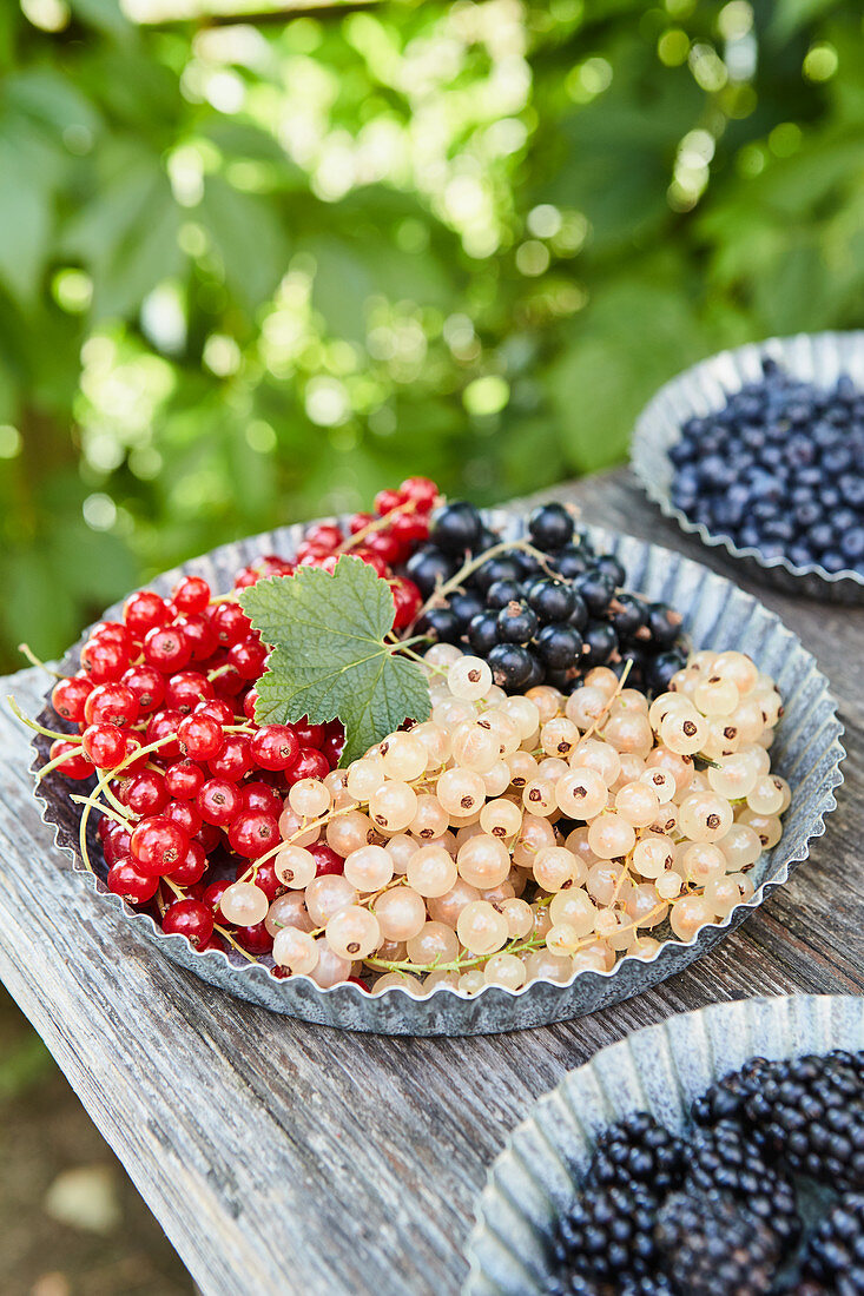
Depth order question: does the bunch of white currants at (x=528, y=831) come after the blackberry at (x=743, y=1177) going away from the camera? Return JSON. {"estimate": true}
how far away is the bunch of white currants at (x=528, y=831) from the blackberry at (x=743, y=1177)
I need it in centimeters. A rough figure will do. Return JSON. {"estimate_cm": 9}
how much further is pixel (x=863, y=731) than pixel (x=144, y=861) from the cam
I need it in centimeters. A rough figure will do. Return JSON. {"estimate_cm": 8}
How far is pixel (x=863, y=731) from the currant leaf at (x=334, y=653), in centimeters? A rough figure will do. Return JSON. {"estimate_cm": 15}
